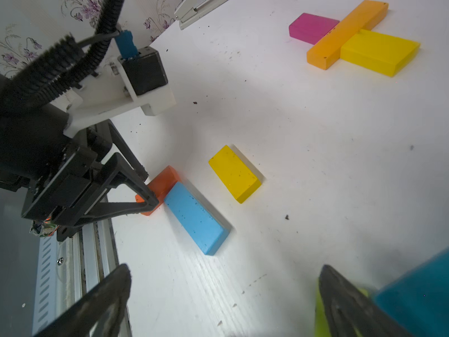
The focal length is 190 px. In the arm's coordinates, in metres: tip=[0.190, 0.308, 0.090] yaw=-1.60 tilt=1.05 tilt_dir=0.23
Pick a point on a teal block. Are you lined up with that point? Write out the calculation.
Teal block: at (439, 286)
Going straight down, the gripper lands at: (261, 280)
Gap right in the image ≈ 0.108 m
Gap up in the image ≈ -0.004 m
Image right, in the arm's axes = (cos(yaw), sin(yaw)) = (cos(-1.60), sin(-1.60)) = (-0.029, -1.000)
Image up, in the arm's axes = (-sin(yaw), cos(yaw)) = (1.000, -0.029)
Move = gap right · image right + gap up · image up = 0.108 · (-0.029, -1.000) + (-0.004) · (1.000, -0.029) = (-0.007, -0.108) m
Target = tip + move = (0.190, 0.308) + (-0.007, -0.108) = (0.183, 0.200) m
Distance to move = √((-0.007)² + (-0.108)²) = 0.108 m
Lined up (within 0.02 m)? 0.108 ≥ 0.02, so no
